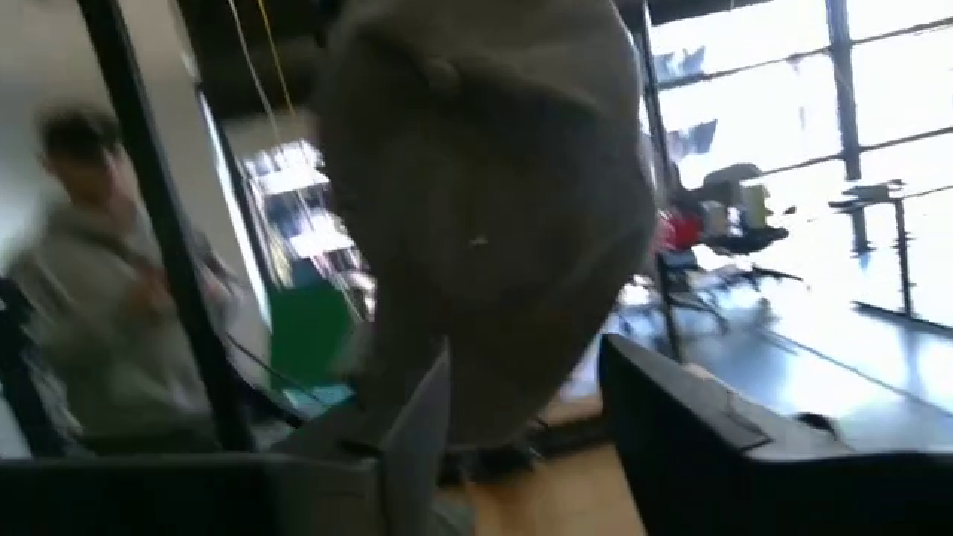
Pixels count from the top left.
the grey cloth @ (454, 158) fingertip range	2.1 inches.
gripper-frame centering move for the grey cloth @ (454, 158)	0.7 inches left, 1.5 inches up.
